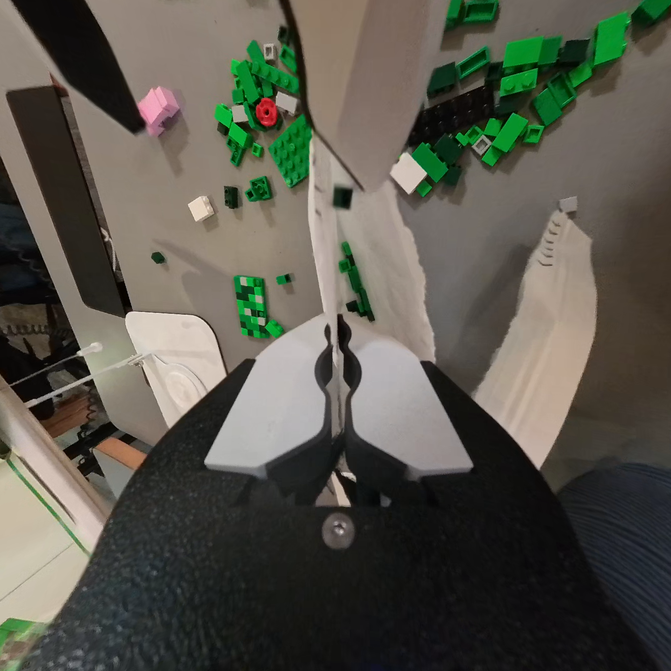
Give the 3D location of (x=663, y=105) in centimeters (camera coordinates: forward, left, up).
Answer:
(13.8, -16.0, 11.2)

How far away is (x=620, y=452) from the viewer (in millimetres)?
207

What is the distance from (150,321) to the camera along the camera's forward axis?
372 millimetres

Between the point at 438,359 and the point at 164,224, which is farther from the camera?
the point at 164,224

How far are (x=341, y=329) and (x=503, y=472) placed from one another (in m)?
0.071

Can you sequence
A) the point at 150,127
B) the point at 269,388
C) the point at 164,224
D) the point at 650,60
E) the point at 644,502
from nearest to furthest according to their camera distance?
the point at 269,388
the point at 650,60
the point at 644,502
the point at 150,127
the point at 164,224

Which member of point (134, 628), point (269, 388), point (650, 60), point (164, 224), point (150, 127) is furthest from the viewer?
point (164, 224)

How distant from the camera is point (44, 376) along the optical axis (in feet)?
5.372

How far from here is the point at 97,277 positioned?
38.5cm

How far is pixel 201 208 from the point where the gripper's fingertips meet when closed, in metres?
0.204

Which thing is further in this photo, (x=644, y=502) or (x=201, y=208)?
(x=201, y=208)

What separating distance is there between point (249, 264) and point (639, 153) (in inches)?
10.88

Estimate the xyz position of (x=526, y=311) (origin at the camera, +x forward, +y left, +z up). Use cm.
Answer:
(12.1, -8.2, 1.0)

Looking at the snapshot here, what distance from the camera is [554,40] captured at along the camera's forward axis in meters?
0.138

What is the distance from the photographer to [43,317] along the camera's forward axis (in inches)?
81.86

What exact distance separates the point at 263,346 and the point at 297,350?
0.224m

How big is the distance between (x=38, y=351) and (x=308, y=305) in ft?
8.088

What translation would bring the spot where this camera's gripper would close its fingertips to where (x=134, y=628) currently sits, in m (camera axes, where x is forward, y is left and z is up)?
(-0.105, 0.029, -0.050)

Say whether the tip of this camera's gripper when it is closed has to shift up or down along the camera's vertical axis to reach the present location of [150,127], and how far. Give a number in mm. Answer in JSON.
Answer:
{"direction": "up", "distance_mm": 171}

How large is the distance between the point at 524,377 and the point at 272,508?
0.109m

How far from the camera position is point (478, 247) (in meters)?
0.193

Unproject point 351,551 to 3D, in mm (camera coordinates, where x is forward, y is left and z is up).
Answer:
(47, -3, -36)

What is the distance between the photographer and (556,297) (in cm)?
11.6

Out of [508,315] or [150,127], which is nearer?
[508,315]

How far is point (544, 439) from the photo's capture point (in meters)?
0.111

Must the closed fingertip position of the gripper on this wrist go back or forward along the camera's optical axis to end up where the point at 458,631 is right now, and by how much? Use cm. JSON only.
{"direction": "back", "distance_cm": 10.5}

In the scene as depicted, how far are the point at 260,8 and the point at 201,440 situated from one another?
272mm
